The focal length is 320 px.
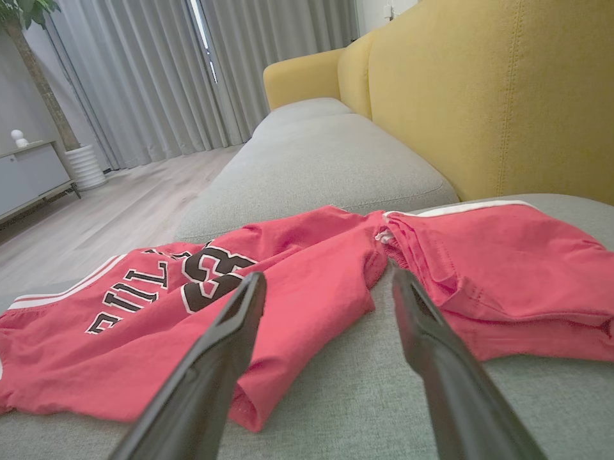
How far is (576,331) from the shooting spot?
161 millimetres

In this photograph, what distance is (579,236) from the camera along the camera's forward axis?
9.15 inches

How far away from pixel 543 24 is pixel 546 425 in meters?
0.492

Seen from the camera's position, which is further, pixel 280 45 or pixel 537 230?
pixel 280 45

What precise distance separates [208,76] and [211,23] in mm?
461

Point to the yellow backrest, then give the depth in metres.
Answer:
(522, 96), 0.445 metres

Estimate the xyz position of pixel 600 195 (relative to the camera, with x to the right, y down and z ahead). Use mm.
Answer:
(481, -58, 486)

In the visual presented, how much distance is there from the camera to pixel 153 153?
3626mm

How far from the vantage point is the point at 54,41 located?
3182 millimetres

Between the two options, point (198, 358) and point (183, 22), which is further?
point (183, 22)

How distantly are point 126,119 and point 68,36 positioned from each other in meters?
0.854

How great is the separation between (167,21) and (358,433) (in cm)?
387.7

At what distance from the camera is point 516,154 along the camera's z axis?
18.93 inches

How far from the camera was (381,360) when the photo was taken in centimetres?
19.3

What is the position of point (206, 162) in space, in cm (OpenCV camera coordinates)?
(-91.7, -61.0, 299.1)

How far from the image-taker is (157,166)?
3308mm

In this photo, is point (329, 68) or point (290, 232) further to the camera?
point (329, 68)

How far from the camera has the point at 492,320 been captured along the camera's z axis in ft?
0.561
